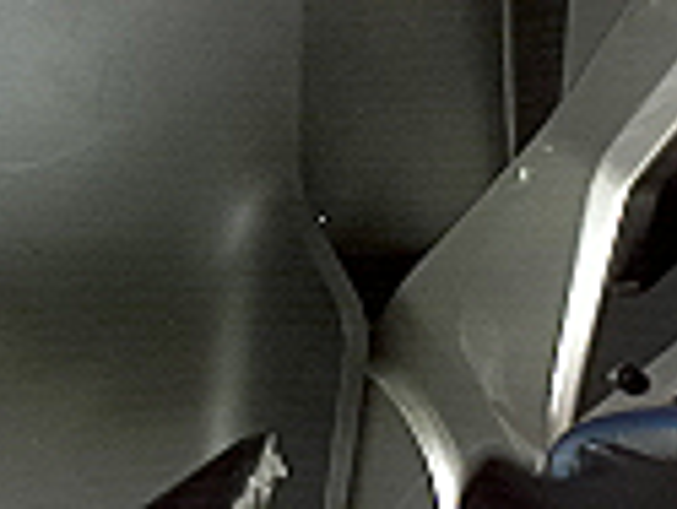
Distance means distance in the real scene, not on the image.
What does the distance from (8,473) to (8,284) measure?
6.0 cm

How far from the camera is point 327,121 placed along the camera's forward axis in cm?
24.2

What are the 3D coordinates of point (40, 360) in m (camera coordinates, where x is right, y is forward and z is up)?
(-0.094, 0.150, -0.033)

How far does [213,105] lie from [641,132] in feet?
0.447

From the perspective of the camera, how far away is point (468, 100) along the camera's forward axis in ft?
0.981

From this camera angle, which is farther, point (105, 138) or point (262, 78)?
point (262, 78)

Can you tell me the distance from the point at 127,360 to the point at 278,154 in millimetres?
95

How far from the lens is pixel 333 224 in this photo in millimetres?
248

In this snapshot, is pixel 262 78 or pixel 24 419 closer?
pixel 24 419

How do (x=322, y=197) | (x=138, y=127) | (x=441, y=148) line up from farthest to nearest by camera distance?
(x=441, y=148) → (x=322, y=197) → (x=138, y=127)

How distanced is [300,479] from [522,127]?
0.824ft

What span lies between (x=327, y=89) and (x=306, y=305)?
0.120 m

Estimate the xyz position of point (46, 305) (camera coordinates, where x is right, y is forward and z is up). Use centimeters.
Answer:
(-9.2, 15.0, -1.6)

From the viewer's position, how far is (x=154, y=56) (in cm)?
16.3

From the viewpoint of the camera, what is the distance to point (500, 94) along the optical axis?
1.033 ft

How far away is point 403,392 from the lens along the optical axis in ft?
0.560

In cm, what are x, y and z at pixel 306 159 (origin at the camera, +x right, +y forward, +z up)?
(-1.6, 23.6, 4.6)

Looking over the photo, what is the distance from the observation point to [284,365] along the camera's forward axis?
179 mm

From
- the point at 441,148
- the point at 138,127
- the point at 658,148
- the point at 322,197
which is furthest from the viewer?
the point at 441,148

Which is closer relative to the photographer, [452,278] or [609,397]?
[609,397]

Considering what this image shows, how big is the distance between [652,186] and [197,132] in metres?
0.148

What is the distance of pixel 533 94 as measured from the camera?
31.0cm

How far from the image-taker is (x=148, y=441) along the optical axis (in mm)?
171
